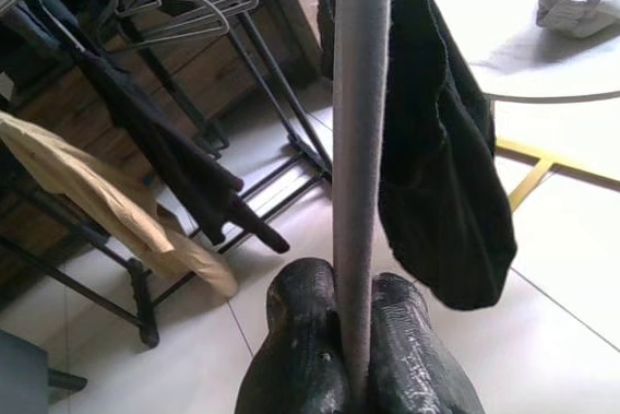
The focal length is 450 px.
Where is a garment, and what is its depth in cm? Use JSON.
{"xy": [110, 197], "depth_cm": 82.2}
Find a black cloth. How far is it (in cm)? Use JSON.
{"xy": [203, 186], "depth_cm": 95.8}
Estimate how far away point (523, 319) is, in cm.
80.6
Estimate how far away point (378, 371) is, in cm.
6.3
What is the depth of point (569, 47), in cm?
54.0
